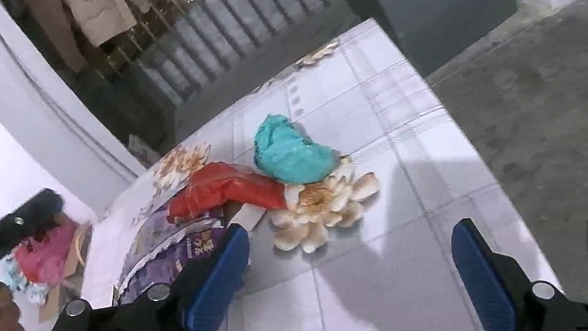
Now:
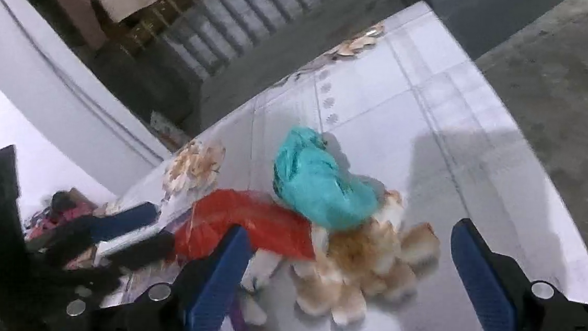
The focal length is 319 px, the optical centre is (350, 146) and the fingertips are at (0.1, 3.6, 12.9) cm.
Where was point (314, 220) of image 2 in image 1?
[286, 181]
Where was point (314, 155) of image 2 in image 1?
[285, 131]
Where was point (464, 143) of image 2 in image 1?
[398, 117]
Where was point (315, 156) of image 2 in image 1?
[286, 131]
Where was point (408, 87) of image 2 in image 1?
[358, 83]
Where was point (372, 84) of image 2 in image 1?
[330, 83]
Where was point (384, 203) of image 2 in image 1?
[339, 164]
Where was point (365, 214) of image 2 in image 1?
[325, 168]
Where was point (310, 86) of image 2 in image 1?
[280, 89]
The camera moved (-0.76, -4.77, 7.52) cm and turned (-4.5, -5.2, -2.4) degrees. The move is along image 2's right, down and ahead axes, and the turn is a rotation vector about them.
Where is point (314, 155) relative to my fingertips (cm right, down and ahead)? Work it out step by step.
Match in image 1: (285, 131)
Lens distortion: small
Corrected for the turn = (285, 131) rotated by (4.5, 5.2, 2.4) degrees = (316, 104)
Shift in y = 104 − 155 = -51 px
Pixels from centre = 104 − 146 = -42 px
Depth = (focal length × move down − pixels from centre × move ahead) / shift = (319 × (-4.77) − (-42) × 7.52) / (-51) = (-1521.63 − (-315.84)) / (-51) = -1205.79 / (-51) = 23.6 cm
Right of the camera = (x − centre x) × depth / focal length = (314 − 350) × 23.6 / 319 = -2.7 cm
Down from the camera = (y − centre y) × depth / focal length = (155 − 146) × 23.6 / 319 = 0.7 cm
Offset = (right, down, depth) − fingertips = (-2.7, 0.7, 23.6) − (0.1, 3.6, 12.9) = (-2.8, -2.9, 10.7) cm
Between the fingers? no
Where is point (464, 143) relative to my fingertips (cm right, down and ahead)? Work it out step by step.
Match in image 1: (398, 117)
Lens distortion: small
Corrected for the turn = (398, 117) rotated by (4.5, 5.2, 2.4) degrees = (431, 93)
Shift in y = 93 − 143 = -50 px
Pixels from centre = 93 − 146 = -53 px
Depth = (focal length × move down − pixels from centre × move ahead) / shift = (319 × (-4.77) − (-53) × 7.52) / (-50) = (-1521.63 − (-398.56)) / (-50) = -1123.07 / (-50) = 22.5 cm
Right of the camera ≈ 8.4 cm
Down from the camera ≈ -0.2 cm
Offset = (right, down, depth) − fingertips = (8.4, -0.2, 22.5) − (0.1, 3.6, 12.9) = (8.3, -3.8, 9.6) cm
Between the fingers? no
